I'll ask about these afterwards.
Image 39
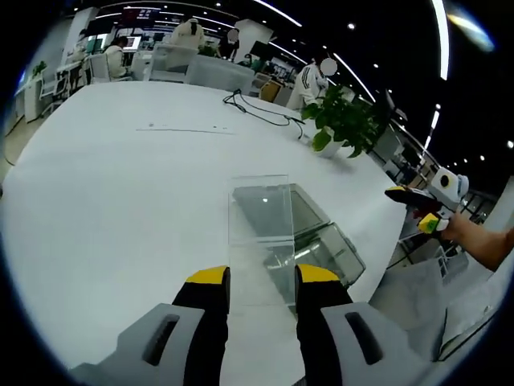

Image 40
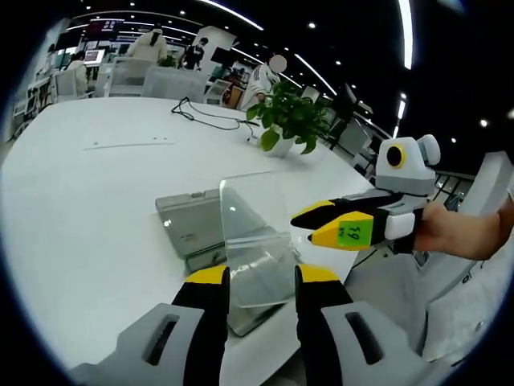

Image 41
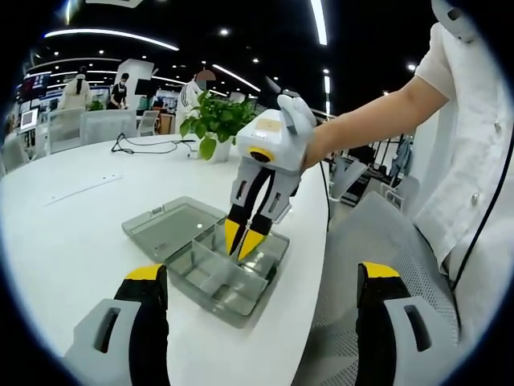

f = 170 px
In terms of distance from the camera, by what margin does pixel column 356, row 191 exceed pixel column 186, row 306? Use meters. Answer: Approximately 2.573 meters
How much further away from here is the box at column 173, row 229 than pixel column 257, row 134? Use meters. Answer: Approximately 0.092 meters
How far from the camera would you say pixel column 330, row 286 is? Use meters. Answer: Approximately 0.247 meters
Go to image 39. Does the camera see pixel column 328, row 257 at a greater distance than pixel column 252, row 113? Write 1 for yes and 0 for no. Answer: 0
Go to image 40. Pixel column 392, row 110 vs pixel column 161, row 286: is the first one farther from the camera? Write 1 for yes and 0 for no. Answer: 1
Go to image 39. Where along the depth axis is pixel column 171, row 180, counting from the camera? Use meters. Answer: Approximately 0.268 meters
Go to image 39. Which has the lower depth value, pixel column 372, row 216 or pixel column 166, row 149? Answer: Pixel column 166, row 149
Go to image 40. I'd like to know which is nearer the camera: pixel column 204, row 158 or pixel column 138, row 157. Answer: Pixel column 138, row 157
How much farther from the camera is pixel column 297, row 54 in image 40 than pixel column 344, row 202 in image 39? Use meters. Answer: 3.111 meters
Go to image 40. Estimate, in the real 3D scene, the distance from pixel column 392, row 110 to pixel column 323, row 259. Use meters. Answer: Approximately 5.206 meters
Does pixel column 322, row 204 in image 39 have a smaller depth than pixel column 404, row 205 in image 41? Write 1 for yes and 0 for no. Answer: 1
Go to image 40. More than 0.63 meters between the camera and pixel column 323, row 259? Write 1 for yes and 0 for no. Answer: 0
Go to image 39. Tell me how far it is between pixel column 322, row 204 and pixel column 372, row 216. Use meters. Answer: Approximately 0.274 meters
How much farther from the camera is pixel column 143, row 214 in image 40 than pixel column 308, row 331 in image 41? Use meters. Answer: 0.077 meters
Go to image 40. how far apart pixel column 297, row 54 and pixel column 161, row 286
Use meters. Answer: Approximately 5.476 meters
